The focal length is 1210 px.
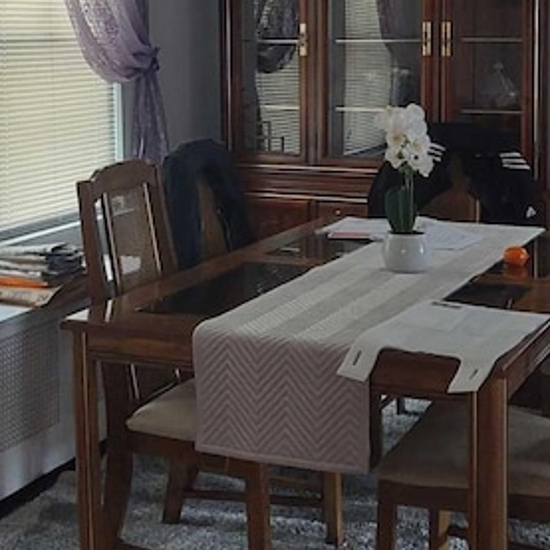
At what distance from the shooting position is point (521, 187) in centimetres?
438

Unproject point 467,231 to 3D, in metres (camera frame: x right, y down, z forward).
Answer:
(0.56, -0.13, 3.53)

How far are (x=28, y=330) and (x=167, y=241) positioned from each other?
66 centimetres

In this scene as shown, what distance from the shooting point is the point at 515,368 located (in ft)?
7.84

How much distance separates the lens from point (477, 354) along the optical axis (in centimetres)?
236

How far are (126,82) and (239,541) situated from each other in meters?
1.96

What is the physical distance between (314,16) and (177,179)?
1.45 meters

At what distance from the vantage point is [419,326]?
254 centimetres

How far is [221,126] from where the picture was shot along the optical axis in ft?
16.9

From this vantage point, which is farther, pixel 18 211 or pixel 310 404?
pixel 18 211

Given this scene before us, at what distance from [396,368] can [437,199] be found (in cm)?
187

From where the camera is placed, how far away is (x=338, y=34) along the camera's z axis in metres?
4.81

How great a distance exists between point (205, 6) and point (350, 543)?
2.70 meters

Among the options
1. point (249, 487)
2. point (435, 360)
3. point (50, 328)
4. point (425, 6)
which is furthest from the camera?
point (425, 6)

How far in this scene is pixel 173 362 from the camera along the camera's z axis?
103 inches

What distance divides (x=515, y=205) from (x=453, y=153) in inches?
11.5

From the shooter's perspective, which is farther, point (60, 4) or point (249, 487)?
point (60, 4)

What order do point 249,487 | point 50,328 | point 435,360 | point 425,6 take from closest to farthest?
point 435,360, point 249,487, point 50,328, point 425,6

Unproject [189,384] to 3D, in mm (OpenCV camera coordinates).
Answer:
(-210, 265, 3025)

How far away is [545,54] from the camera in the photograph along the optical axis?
14.5 feet

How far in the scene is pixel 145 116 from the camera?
466 cm

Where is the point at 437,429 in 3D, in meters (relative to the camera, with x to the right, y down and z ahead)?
(0.36, 0.34, 2.69)

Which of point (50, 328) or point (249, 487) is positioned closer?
point (249, 487)
